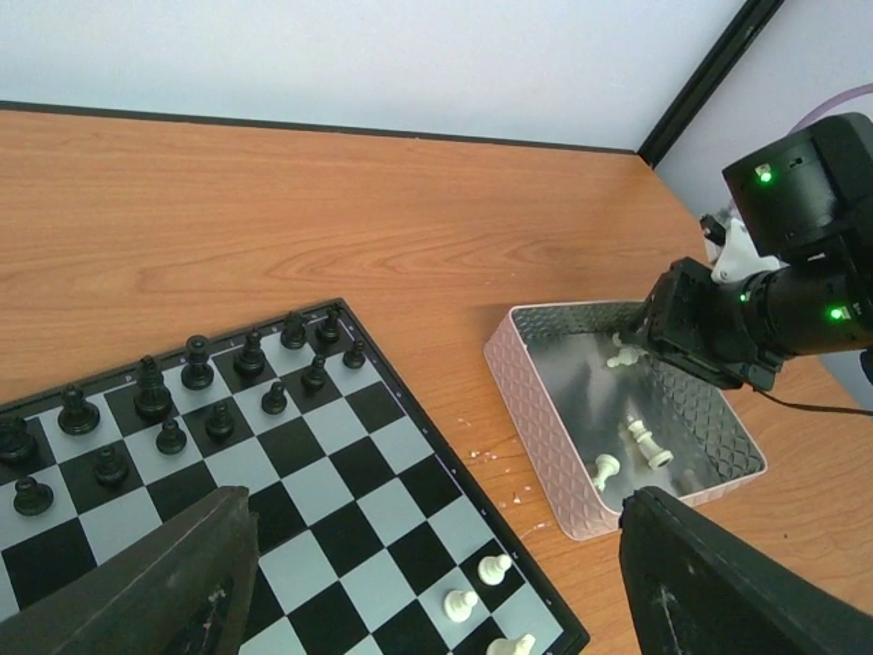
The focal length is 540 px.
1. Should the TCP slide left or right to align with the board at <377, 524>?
left
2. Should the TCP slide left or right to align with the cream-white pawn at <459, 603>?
right
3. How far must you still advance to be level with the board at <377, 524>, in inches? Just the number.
6.4
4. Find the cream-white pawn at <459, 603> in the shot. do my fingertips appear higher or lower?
higher
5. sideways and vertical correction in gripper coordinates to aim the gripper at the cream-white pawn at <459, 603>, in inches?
right by 0.5, down by 7.3
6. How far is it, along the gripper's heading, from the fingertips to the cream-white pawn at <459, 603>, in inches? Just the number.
5.1
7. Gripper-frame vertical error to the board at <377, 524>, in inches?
down by 6.4
